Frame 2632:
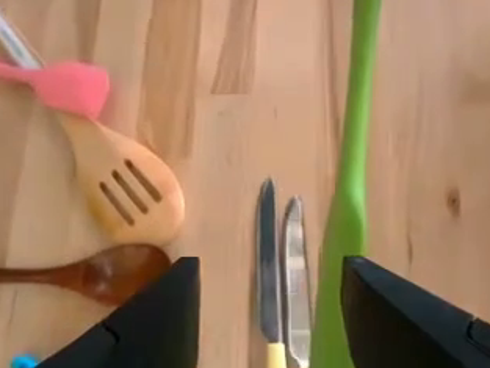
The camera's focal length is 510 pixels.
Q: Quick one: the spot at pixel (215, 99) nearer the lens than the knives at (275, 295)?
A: nope
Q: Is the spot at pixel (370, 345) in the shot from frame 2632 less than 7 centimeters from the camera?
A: nope
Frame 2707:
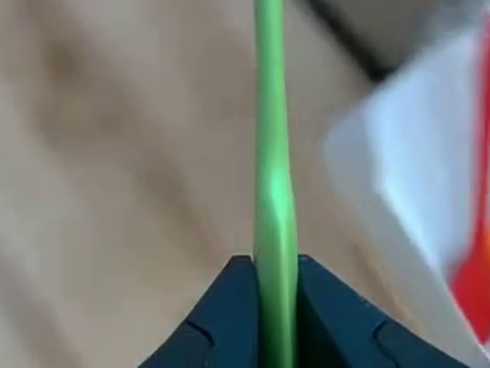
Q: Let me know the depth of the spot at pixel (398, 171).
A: Depth: 33 centimeters.
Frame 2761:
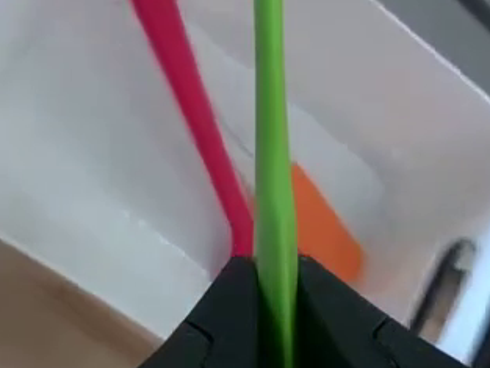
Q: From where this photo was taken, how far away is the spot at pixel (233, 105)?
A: 23 centimeters.
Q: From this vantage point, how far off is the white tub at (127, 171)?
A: 22 centimeters from the camera.
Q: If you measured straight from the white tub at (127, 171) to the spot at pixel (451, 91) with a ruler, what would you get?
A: That's roughly 13 centimeters.
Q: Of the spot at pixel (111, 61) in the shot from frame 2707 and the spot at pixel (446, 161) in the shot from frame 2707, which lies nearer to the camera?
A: Closer: the spot at pixel (111, 61) in the shot from frame 2707
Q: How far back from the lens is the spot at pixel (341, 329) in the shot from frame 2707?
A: The camera is 7 centimeters from the spot at pixel (341, 329) in the shot from frame 2707.
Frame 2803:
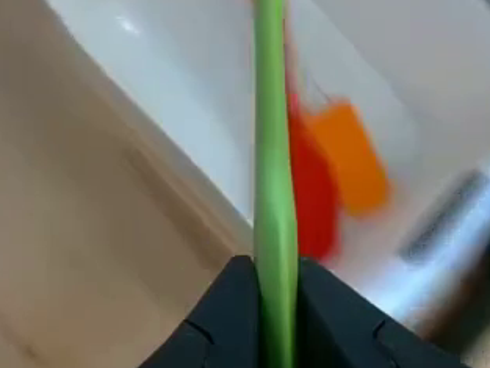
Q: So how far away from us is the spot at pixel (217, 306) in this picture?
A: Maybe 8 centimeters.
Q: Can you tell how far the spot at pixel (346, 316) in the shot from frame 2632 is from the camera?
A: That's 10 centimeters.
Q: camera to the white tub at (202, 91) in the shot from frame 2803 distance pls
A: Its depth is about 26 centimeters.
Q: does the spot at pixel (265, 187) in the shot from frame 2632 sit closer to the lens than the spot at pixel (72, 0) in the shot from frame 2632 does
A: yep
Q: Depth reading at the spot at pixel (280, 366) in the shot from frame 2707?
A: Roughly 8 centimeters from the viewpoint.
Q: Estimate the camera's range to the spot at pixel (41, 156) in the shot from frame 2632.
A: It's about 38 centimeters away.
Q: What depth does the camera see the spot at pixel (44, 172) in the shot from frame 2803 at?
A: Around 24 centimeters.
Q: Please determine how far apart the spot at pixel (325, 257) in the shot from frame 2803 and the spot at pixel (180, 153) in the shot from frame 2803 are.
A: Somewhere around 9 centimeters.
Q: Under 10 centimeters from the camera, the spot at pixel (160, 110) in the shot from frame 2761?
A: nope
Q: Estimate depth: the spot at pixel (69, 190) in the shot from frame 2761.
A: Its depth is about 21 centimeters.
